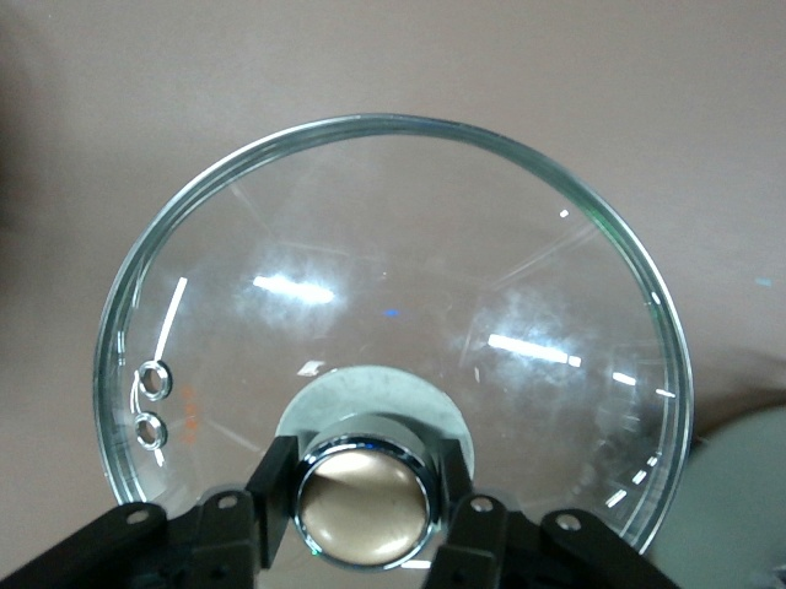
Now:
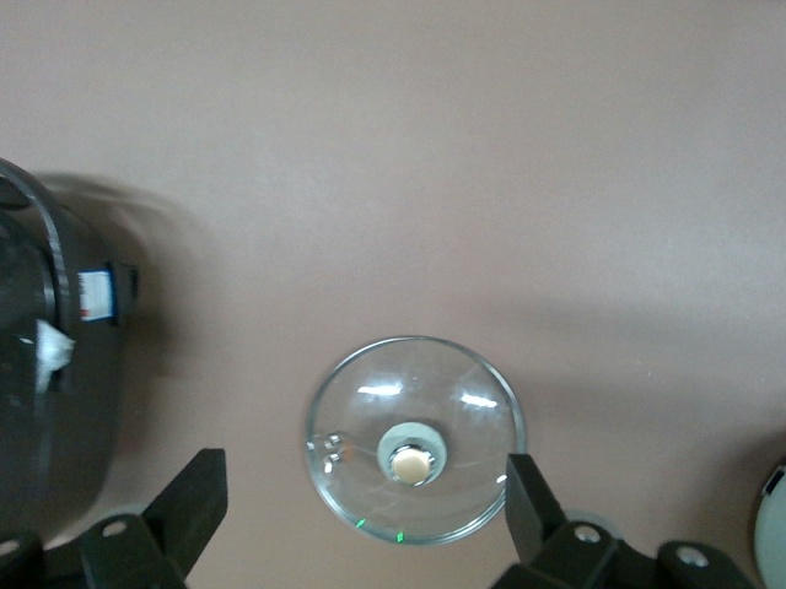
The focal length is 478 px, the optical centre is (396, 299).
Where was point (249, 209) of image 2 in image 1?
[100, 23]
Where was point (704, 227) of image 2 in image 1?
[664, 123]
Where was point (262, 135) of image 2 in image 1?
out of view
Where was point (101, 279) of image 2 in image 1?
out of view
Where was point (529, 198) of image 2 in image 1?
[447, 53]
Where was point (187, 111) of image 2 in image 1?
out of view
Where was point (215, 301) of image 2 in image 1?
[54, 137]
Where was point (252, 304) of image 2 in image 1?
[97, 148]
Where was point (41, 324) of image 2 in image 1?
out of view
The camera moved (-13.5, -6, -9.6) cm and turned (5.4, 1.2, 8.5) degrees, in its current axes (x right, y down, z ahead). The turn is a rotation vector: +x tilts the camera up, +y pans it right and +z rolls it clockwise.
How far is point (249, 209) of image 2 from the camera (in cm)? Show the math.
Match in image 1: (100, 23)
Lens distortion: small
Corrected for the turn = (100, 23) rotated by (-5.4, -1.2, -8.5) degrees = (66, 122)
Shift in x = 66 - 249 = -183 px
Pixels from centre = 66 - 396 = -330 px
Depth = (focal length * move right - pixels from centre * move ahead) / shift = (478 * (-13.5) - (-330) * (-9.6)) / (-183) = (-6453 - 3168) / (-183) = -9621 / (-183) = 52.6 cm
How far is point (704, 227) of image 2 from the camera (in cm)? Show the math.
Match in image 1: (664, 123)
Lens distortion: small
Corrected for the turn = (664, 123) rotated by (-5.4, -1.2, -8.5) degrees = (618, 139)
Shift in y = 139 - 227 = -88 px
Pixels from centre = 139 - 299 = -160 px
Depth = (focal length * move down - pixels from centre * move ahead) / shift = (478 * (-6) - (-160) * (-9.6)) / (-88) = (-2868 - 1536) / (-88) = -4404 / (-88) = 50.0 cm
